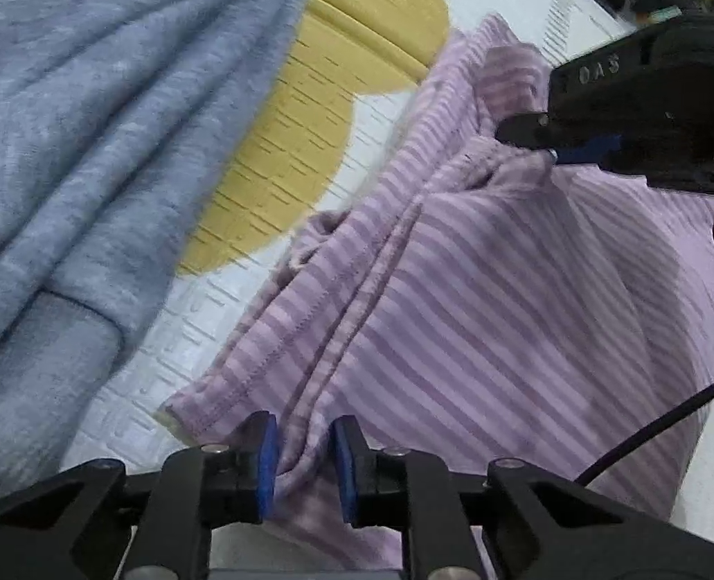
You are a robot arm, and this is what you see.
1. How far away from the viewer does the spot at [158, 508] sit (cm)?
7.1 centimetres.
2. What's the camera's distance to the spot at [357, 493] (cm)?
9.4 centimetres.
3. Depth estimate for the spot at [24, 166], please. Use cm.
10.8 centimetres.
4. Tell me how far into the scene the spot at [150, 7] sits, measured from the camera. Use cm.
14.6 centimetres.
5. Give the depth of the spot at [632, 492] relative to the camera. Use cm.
18.8 centimetres.
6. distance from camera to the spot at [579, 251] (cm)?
21.5 centimetres.
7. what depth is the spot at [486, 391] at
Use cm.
18.4 centimetres.
